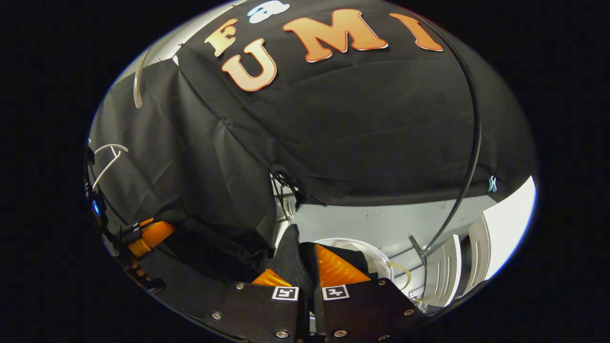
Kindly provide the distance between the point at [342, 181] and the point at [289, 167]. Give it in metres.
0.382 metres
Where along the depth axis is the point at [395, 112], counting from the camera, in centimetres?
56.7 centimetres
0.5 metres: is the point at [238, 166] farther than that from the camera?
yes
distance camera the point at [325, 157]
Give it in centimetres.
90.3 centimetres
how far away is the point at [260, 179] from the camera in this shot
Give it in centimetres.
108.3 centimetres
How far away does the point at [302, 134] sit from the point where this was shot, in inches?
32.5 inches
